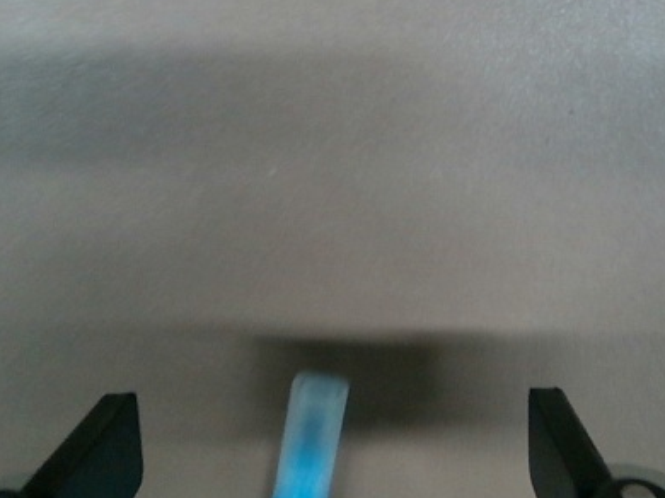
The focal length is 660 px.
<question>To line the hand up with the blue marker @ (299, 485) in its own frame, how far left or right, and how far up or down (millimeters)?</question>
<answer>left: 11, then down: 28</answer>
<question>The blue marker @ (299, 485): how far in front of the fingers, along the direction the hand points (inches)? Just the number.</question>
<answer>0.4</answer>
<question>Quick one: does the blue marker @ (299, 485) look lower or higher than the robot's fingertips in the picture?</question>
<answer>lower</answer>
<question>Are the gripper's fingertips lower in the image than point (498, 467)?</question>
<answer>no</answer>
